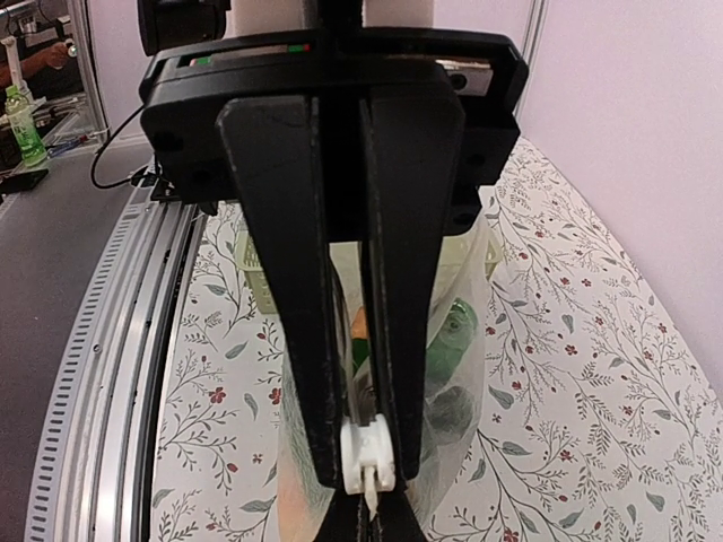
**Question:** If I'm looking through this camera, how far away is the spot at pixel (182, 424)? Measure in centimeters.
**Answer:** 33.3 cm

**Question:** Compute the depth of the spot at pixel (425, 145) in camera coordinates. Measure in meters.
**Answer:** 0.072 m

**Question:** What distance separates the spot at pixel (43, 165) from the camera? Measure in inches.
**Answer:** 27.2 in

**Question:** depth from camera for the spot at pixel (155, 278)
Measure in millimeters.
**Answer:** 467 mm

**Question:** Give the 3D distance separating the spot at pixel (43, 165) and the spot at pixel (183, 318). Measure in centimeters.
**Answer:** 69.9 cm

